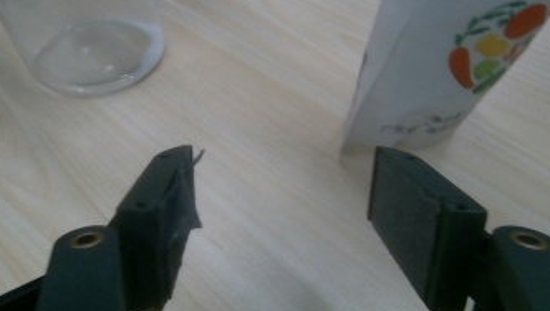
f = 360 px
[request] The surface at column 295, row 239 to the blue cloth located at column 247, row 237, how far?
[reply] The camera can't see the blue cloth from here.
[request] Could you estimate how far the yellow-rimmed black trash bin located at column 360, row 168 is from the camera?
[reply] No yellow-rimmed black trash bin in view, so I can't say.
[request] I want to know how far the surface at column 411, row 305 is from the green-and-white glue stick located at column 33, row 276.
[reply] I can't see the green-and-white glue stick here.
